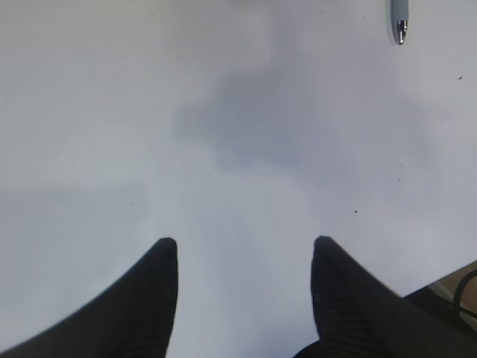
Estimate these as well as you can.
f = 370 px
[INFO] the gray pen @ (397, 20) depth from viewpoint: 11in
